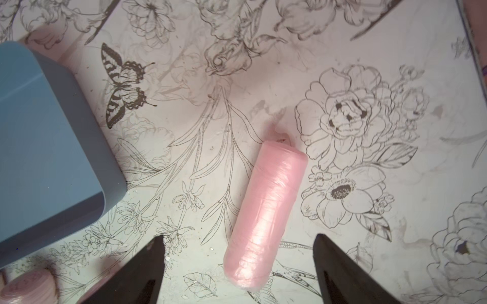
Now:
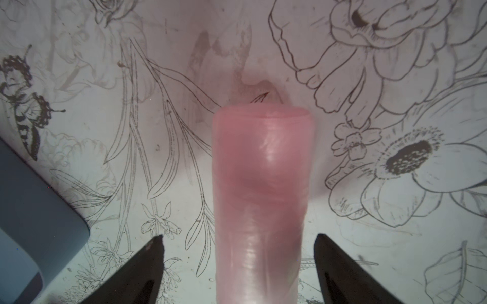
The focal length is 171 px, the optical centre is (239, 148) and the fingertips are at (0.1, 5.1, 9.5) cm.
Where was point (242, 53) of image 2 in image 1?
[278, 117]
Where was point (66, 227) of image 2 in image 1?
[109, 187]
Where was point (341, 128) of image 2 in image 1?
[315, 168]
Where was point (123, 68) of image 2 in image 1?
[210, 98]
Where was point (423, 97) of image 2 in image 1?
[350, 164]
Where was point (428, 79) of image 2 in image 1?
[353, 157]
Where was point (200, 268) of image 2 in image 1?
[206, 238]
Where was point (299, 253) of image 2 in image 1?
[281, 236]
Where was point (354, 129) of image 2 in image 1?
[320, 170]
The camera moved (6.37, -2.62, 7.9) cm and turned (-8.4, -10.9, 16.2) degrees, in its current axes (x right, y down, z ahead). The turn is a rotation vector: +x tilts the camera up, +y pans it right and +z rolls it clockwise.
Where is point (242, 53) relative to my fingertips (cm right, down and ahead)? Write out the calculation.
In image 1: (278, 117)
Lens distortion: small
Corrected for the turn = (278, 117) rotated by (8.4, 10.9, -16.2) degrees = (301, 72)
Disparity in x = 301 − 242 = 59 px
Pixels from centre = 301 − 239 = 62 px
Depth = (focal length × move right − pixels from centre × move ahead) ÷ disparity = (171 × 6.37 − 62 × 7.9) ÷ 59 = (1089.27 − 489.8) ÷ 59 = 599.47 ÷ 59 = 10.2 cm
Right of the camera ≈ 0.2 cm
Down from the camera ≈ -5.3 cm
Offset = (right, down, depth) − fingertips = (0.2, -5.3, 10.2) − (0.1, 5.1, 9.5) = (0.1, -10.4, 0.7) cm
Between the fingers? no
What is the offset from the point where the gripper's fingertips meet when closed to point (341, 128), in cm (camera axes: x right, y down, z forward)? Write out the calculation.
In image 1: (315, 168)
Lens distortion: small
Corrected for the turn = (315, 168) rotated by (8.4, 10.9, -16.2) degrees = (357, 114)
Disparity in x = 357 − 341 = 16 px
Pixels from centre = 357 − 239 = 118 px
Depth = (focal length × move right − pixels from centre × move ahead) ÷ disparity = (171 × 6.37 − 118 × 7.9) ÷ 16 = (1089.27 − 932.2) ÷ 16 = 157.07 ÷ 16 = 9.8 cm
Right of the camera = (x − centre x) × depth ÷ focal length = (341 − 239) × 9.8 ÷ 171 = 5.8 cm
Down from the camera = (y − centre y) × depth ÷ focal length = (128 − 148) × 9.8 ÷ 171 = -1.1 cm
Offset = (right, down, depth) − fingertips = (5.8, -1.1, 9.8) − (0.1, 5.1, 9.5) = (5.7, -6.2, 0.3) cm
Between the fingers? no
